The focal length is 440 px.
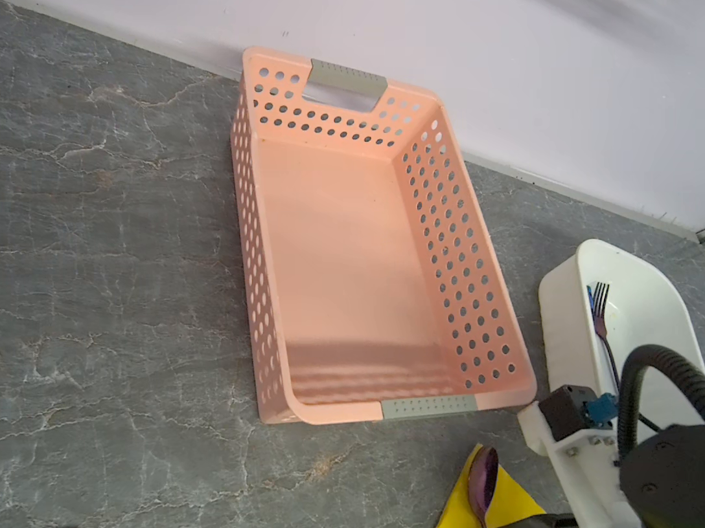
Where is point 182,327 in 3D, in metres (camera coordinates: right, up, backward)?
(-0.132, -0.046, -0.321)

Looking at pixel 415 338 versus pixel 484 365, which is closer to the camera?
pixel 484 365

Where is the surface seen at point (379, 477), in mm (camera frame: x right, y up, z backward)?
(21, -162, -346)

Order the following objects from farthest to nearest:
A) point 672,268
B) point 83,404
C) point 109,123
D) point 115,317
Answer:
point 672,268 → point 109,123 → point 115,317 → point 83,404

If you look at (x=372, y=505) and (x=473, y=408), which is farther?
(x=372, y=505)

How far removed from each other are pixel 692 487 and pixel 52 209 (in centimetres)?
41.1

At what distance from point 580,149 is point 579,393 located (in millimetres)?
434

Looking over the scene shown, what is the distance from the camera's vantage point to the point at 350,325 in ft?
1.29

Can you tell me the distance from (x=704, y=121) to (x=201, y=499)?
730 millimetres

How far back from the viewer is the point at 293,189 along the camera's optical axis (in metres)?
0.43

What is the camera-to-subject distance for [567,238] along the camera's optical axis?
63.3 cm

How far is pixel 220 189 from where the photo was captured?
0.40 metres

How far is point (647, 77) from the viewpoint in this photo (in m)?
0.58

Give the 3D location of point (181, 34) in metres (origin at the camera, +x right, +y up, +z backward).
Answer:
(-0.176, 0.218, -0.446)

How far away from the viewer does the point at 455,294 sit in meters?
0.43

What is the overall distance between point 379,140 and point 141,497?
388mm

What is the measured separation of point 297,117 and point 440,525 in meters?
0.36

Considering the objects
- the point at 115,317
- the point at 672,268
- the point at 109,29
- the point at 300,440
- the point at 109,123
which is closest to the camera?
the point at 115,317

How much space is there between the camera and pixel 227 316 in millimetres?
343

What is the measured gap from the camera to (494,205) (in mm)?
587

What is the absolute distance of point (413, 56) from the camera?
0.51 metres

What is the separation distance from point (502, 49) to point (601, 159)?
0.831 ft

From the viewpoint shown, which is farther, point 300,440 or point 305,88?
point 305,88
